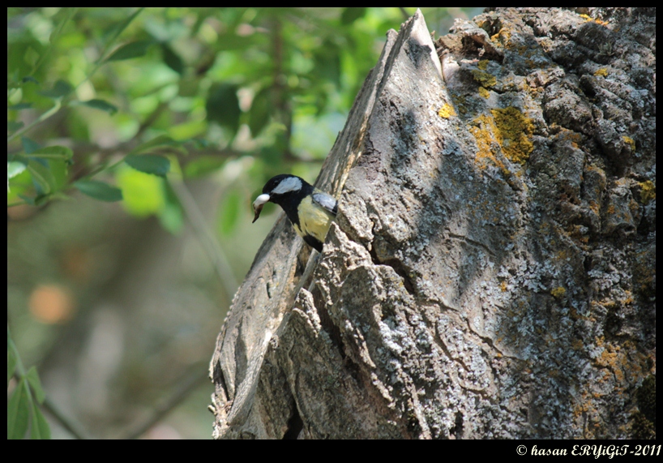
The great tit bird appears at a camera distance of 51 centimeters.
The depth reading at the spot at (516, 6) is 47 centimeters.
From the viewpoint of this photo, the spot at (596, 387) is 38 centimeters away.
